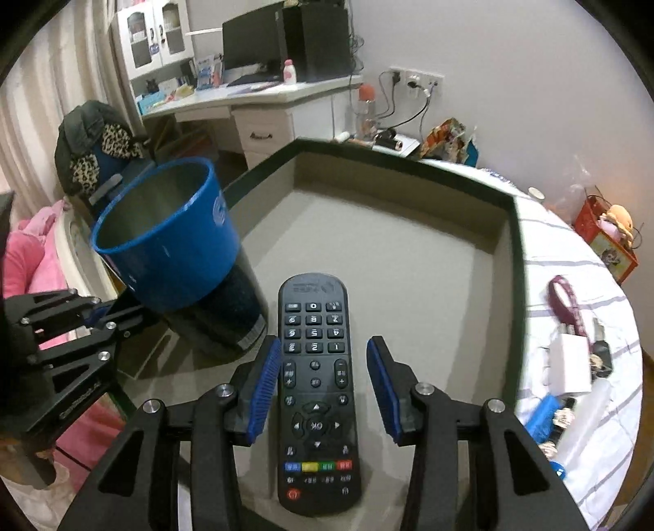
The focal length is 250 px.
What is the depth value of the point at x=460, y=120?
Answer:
Approx. 78.1 centimeters
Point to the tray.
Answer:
x=409, y=252
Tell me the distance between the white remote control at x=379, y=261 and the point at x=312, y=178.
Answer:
This photo doesn't show any white remote control.
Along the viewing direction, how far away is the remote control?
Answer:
Approx. 12.6 centimeters
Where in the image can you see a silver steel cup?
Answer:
I don't see the silver steel cup anywhere in the frame.
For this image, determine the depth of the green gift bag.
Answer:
I don't see any green gift bag in this image.
